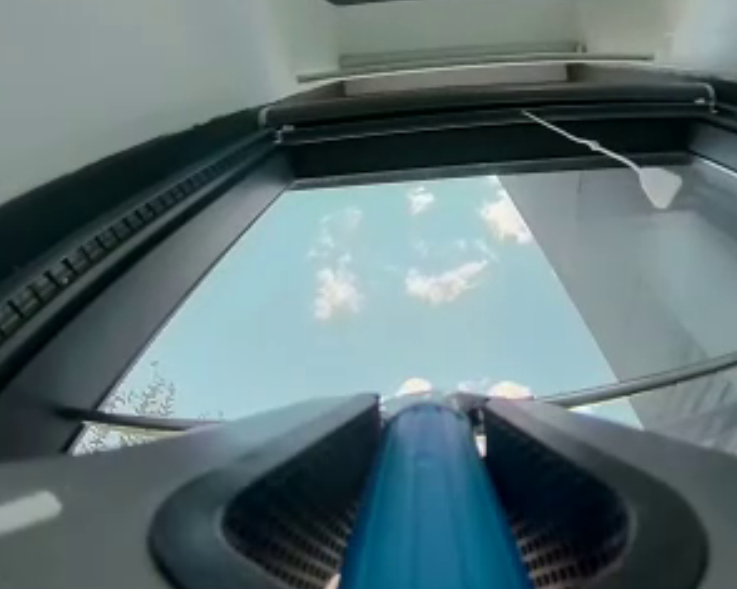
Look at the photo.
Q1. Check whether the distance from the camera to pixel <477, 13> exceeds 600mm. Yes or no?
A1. yes

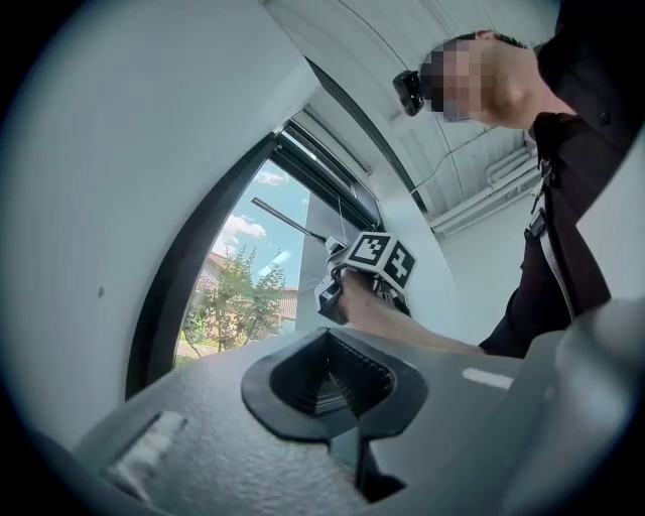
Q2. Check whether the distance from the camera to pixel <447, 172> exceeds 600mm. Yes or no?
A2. yes

